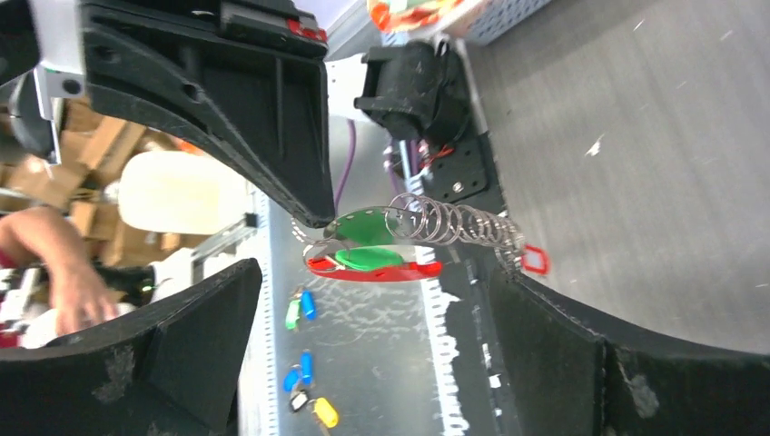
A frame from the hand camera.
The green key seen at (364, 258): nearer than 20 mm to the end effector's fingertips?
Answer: no
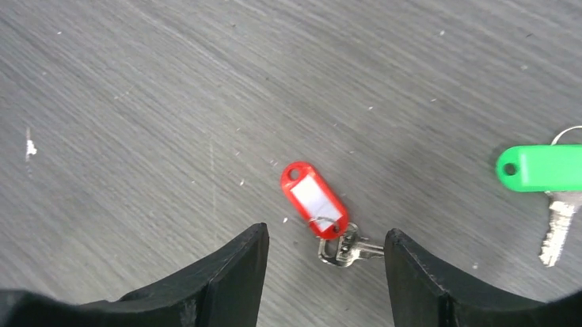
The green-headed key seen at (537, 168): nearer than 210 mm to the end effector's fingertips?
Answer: yes
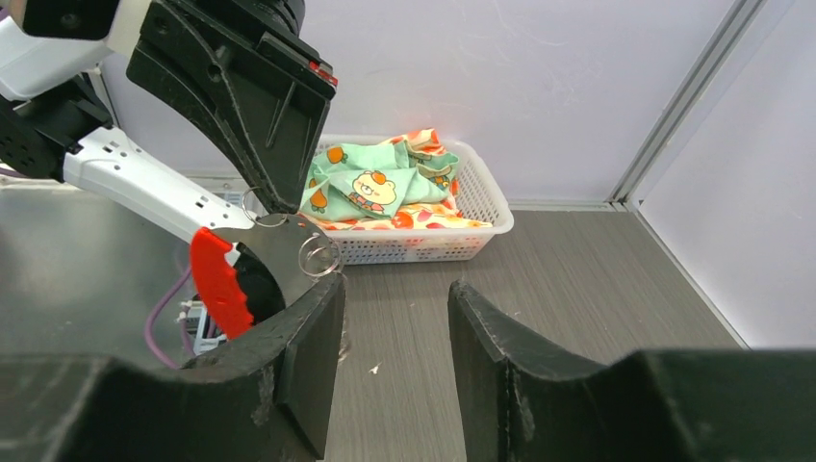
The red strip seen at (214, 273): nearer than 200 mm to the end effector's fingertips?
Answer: yes
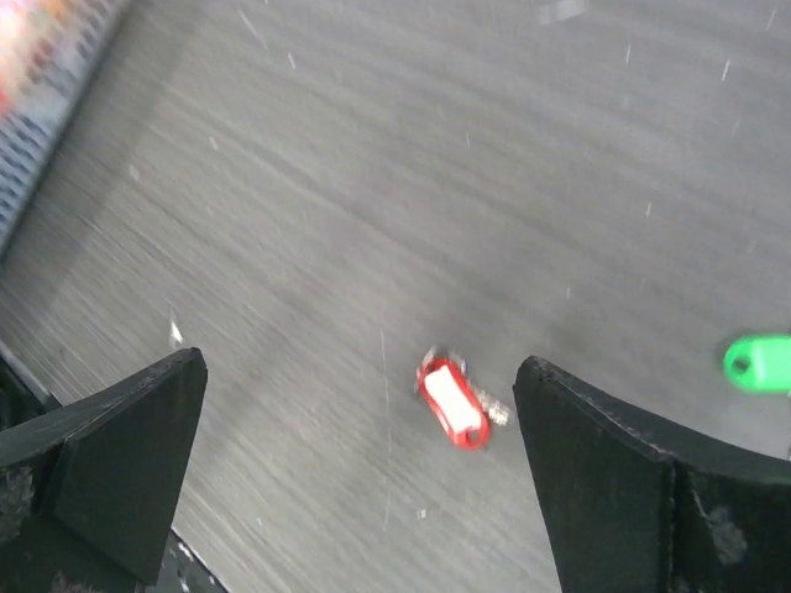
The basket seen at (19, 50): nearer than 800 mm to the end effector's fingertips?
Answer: yes
